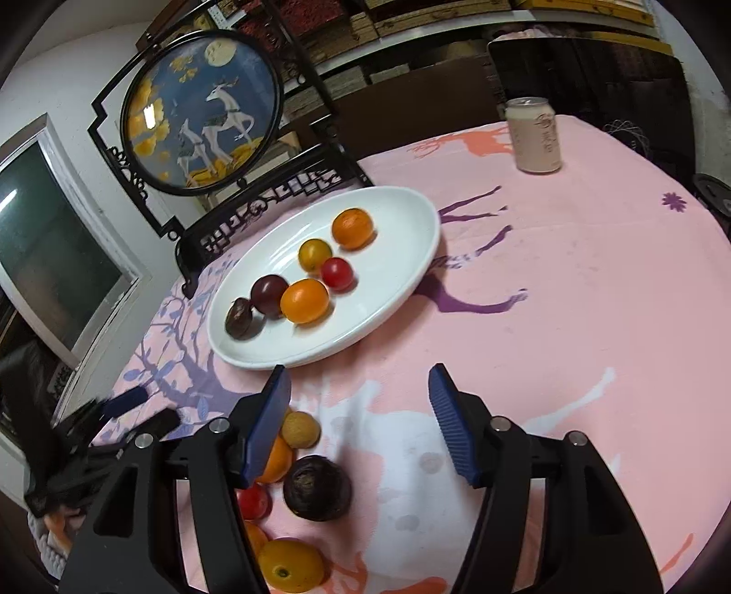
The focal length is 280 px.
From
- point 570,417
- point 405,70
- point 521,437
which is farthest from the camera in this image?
point 405,70

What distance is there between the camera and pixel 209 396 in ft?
0.78

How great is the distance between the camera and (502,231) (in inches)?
8.93

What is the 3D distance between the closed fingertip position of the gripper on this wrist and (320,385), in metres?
0.08

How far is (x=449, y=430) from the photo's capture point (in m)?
0.09

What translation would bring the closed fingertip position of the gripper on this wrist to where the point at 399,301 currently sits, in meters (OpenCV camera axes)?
(0.022, -0.035, 0.049)

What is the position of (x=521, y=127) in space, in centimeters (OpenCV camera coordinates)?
(18.1, -19.5, 23.9)

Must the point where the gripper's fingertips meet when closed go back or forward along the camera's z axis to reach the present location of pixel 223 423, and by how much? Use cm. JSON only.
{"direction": "back", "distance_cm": 5.5}

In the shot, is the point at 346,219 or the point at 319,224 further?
the point at 319,224

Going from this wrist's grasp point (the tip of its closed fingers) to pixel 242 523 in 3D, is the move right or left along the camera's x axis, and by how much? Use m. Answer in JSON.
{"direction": "left", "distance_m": 0.029}

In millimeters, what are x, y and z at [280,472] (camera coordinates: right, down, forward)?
(-51, 108, 146)

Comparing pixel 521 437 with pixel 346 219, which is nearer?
pixel 521 437

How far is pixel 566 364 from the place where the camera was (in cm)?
12.9

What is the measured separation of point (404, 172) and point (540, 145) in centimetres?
22.3

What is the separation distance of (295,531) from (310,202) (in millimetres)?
481

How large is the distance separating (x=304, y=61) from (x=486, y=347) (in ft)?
1.53

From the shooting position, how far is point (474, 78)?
2.373 feet

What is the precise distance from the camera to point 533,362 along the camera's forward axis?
14.2cm

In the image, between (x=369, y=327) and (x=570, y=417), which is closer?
(x=570, y=417)

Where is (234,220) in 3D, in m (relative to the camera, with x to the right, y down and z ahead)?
(-0.237, -0.145, 0.473)

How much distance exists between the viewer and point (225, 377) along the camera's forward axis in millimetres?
247

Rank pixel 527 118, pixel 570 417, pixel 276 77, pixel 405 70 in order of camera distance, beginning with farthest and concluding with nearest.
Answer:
pixel 405 70 > pixel 276 77 > pixel 527 118 > pixel 570 417

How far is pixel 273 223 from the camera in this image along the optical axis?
49.0cm

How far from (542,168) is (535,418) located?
0.940 feet

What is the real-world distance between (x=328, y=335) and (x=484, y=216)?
0.612 feet

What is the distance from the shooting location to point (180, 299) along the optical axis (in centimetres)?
47.2

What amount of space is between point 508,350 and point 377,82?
109.7 centimetres
